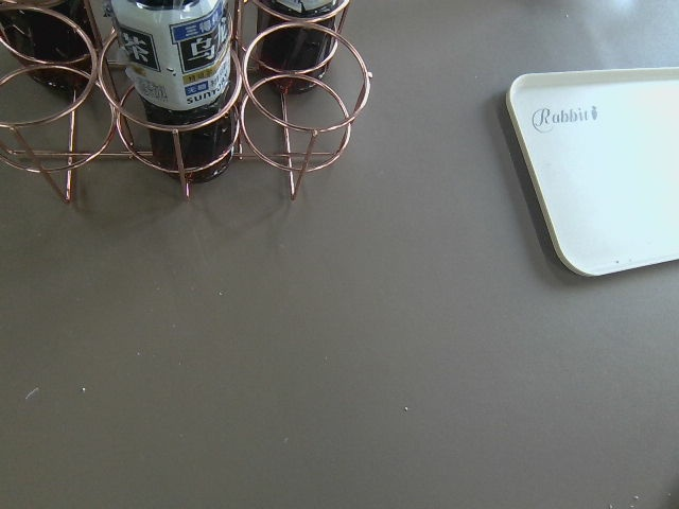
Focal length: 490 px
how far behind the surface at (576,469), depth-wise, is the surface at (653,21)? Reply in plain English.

by 18.8 centimetres

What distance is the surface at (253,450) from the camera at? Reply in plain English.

I'd say 36.6 centimetres.

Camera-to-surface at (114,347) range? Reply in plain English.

36.4 centimetres or so.

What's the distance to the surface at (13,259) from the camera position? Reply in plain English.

It's 36.5 centimetres away.

